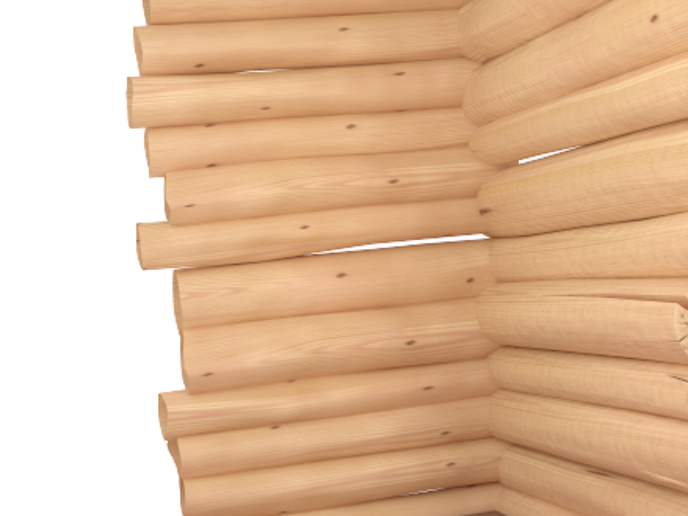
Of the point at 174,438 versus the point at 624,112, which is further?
the point at 174,438

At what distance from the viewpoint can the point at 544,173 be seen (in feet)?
28.7

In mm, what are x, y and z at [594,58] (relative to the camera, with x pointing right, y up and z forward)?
(1401, 1110, 7749)

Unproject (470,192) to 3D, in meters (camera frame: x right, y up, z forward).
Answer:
(0.92, 0.47, 10.03)

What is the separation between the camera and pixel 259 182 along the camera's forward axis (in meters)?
9.62

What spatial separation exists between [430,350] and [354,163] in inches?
56.1

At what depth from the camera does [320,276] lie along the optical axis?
9787 mm

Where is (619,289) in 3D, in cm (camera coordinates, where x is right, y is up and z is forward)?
(155, -18, 775)

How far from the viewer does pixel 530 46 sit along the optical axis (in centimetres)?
876

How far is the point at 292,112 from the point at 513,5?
1.78 meters

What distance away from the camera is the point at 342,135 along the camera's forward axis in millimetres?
9807

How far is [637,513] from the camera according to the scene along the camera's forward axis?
25.4 feet

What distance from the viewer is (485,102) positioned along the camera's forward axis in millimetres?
9556

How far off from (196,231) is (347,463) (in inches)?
76.6

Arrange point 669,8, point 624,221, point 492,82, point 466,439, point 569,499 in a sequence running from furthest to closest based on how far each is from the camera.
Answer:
1. point 466,439
2. point 492,82
3. point 569,499
4. point 624,221
5. point 669,8

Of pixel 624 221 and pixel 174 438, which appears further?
pixel 174 438

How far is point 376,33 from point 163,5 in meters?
1.49

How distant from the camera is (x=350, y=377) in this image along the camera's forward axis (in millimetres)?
9839

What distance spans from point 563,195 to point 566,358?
41.9 inches

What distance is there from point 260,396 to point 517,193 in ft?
7.42

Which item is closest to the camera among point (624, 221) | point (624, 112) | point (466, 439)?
point (624, 112)

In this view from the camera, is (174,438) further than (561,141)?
Yes

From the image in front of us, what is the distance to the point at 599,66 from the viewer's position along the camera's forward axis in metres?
7.75
